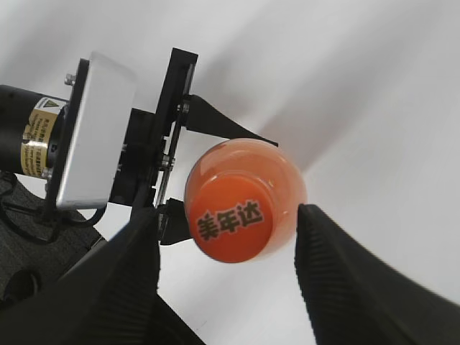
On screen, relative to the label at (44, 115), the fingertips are lower.
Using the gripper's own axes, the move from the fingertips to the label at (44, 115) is 11cm to the left, 1cm up and 12cm forward.
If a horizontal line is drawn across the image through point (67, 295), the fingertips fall above it.
